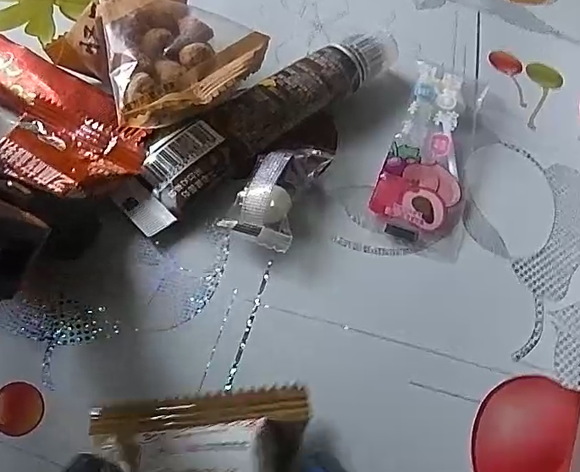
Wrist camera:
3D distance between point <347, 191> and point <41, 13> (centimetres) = 19
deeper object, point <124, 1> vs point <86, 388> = point <124, 1>
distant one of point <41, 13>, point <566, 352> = point <41, 13>
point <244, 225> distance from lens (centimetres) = 21
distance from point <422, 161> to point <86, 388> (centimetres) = 15
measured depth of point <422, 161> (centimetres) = 24
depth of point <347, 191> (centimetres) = 23
